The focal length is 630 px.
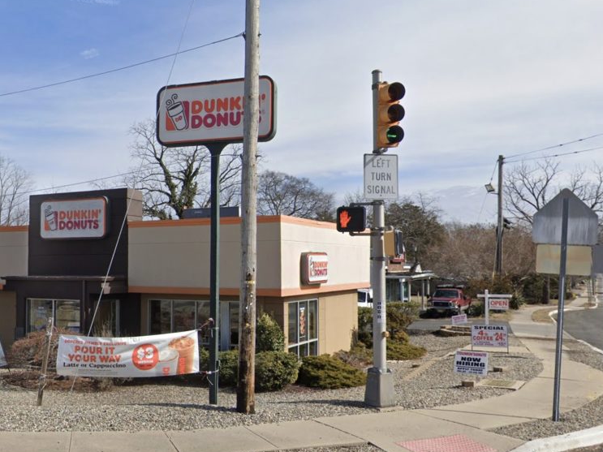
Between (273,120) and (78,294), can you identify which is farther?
(78,294)

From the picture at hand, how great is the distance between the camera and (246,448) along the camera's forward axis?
786 cm

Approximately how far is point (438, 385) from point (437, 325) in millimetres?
19535

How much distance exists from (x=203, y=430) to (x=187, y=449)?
100cm

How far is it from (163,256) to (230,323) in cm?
273

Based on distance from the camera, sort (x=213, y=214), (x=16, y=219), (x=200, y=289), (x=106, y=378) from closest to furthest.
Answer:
(x=213, y=214) < (x=106, y=378) < (x=200, y=289) < (x=16, y=219)

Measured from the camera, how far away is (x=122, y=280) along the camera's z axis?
710 inches

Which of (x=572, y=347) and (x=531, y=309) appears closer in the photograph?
(x=572, y=347)

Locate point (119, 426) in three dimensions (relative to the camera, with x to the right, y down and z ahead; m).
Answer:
(-2.53, 2.79, 8.72)

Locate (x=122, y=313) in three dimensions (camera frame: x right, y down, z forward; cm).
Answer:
(-522, 255, 1822)

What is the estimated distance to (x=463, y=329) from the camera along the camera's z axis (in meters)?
28.5

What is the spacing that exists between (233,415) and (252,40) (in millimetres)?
5928

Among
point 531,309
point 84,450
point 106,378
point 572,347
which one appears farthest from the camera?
point 531,309

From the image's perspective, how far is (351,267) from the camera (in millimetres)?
20733

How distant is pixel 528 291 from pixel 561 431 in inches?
1837

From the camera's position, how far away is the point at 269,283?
16112mm

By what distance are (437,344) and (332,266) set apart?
24.0ft

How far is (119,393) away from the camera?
14.1 m

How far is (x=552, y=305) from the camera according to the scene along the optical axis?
165 ft

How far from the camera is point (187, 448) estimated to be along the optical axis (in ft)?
25.5

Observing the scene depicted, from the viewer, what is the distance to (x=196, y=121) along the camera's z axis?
1415 centimetres

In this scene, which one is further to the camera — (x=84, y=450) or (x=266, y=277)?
(x=266, y=277)

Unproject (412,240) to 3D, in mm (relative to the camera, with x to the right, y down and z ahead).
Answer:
(11612, 1531, 67050)
